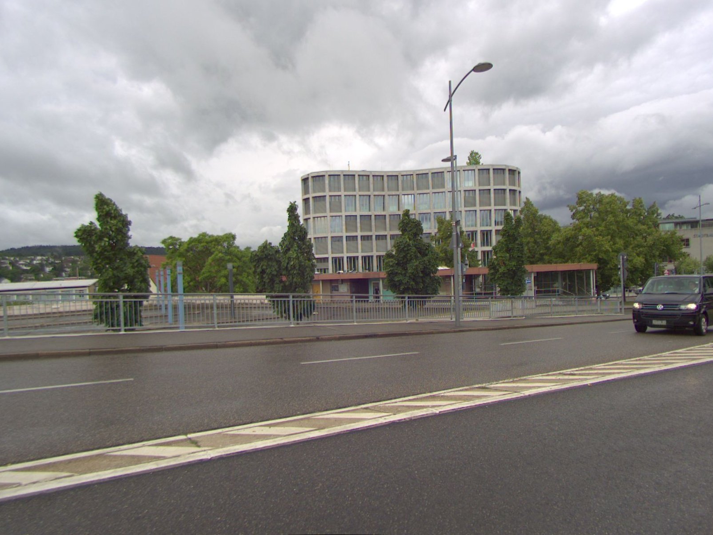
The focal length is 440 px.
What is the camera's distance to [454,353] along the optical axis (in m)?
9.23

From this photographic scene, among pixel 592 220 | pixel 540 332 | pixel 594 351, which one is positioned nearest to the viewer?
pixel 594 351

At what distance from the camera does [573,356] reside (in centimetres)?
901

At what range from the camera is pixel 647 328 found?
49.5 ft

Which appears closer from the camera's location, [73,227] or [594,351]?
[594,351]

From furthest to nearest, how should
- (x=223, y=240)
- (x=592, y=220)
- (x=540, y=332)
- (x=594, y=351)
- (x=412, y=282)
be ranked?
(x=223, y=240), (x=592, y=220), (x=412, y=282), (x=540, y=332), (x=594, y=351)

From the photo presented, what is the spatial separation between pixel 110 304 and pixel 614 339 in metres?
13.9

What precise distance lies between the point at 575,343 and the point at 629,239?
135 feet

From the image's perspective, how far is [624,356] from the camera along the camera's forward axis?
8896mm

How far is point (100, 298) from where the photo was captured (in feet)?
38.4

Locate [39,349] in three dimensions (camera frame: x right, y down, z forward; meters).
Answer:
(-6.31, 1.57, 8.45)

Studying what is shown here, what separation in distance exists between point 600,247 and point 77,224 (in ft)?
145

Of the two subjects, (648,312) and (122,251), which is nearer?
(122,251)

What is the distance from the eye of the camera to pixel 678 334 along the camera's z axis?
13355 mm

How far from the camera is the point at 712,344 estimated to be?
10.3 metres

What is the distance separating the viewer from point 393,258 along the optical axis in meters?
18.0

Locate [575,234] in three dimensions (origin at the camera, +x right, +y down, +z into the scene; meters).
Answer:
(23.53, -3.40, 48.52)

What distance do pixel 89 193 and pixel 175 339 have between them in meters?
5.13

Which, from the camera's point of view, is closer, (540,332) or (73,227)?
(73,227)

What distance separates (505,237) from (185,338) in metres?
16.9

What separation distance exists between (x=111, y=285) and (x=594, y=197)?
46949 mm

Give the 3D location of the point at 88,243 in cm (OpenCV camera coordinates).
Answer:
(-727, -63, 1156)

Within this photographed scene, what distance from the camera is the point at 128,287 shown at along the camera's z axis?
40.4 ft
